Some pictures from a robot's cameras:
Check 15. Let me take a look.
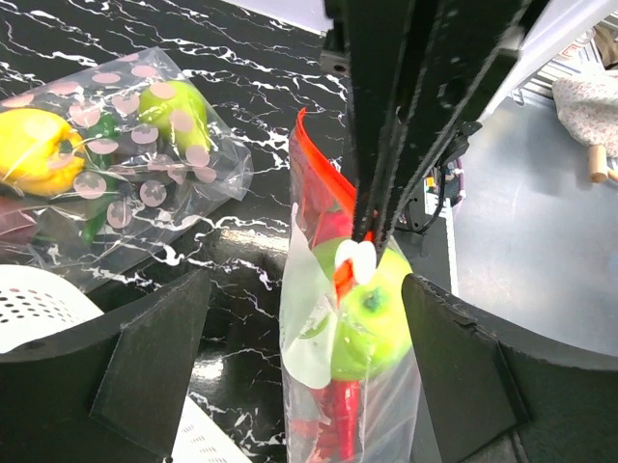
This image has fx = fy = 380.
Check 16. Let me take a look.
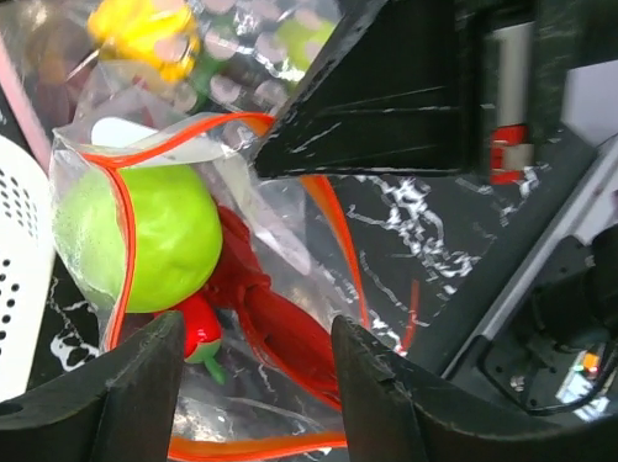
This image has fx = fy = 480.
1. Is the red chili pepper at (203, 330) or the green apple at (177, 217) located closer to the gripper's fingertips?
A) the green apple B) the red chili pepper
A)
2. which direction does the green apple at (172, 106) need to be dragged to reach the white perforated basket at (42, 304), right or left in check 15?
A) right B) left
B)
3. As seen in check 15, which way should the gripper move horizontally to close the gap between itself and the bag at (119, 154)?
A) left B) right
A)
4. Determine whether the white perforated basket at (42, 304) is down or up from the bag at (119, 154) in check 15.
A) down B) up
A)
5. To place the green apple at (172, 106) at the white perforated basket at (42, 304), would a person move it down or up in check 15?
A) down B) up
A)
